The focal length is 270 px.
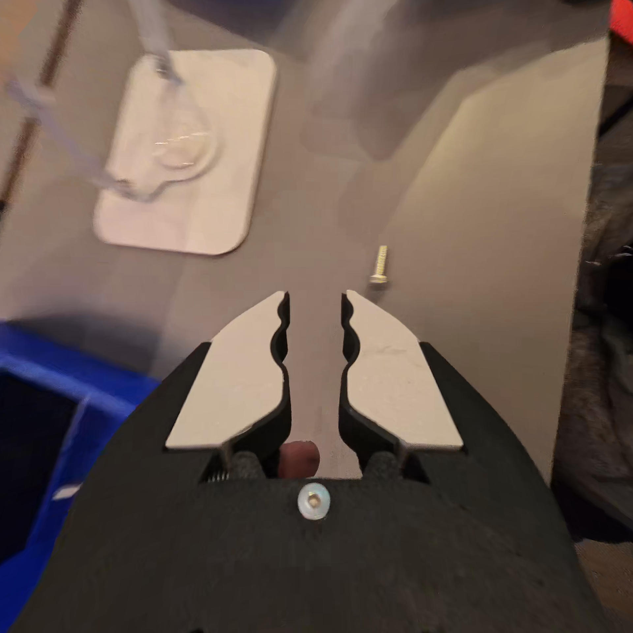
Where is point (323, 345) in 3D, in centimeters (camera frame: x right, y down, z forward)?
(0.7, 2.5, 23.4)

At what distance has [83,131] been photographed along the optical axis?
0.306m

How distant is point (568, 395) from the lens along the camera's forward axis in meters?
0.272

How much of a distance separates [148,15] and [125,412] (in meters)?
0.323

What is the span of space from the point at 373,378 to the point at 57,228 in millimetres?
390

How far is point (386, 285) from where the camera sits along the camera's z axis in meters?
0.233

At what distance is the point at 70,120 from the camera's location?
311 mm

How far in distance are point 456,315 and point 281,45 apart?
0.330 metres

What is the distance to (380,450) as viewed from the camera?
0.216 ft

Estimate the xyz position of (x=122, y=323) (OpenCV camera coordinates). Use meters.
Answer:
(-0.196, 0.007, 0.267)

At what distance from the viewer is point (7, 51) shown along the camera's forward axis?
0.117m

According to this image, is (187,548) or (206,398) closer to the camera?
(187,548)

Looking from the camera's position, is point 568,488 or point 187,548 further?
point 568,488

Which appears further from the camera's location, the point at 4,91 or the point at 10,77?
the point at 4,91

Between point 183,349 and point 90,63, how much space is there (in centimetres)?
37.0

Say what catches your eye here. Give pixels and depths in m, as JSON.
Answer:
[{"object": "silver bolt", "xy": [379, 265], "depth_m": 0.226}, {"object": "grey worktop", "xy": [205, 291], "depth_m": 0.258}]

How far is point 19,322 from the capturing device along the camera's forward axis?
0.286 metres

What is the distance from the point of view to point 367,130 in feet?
0.833
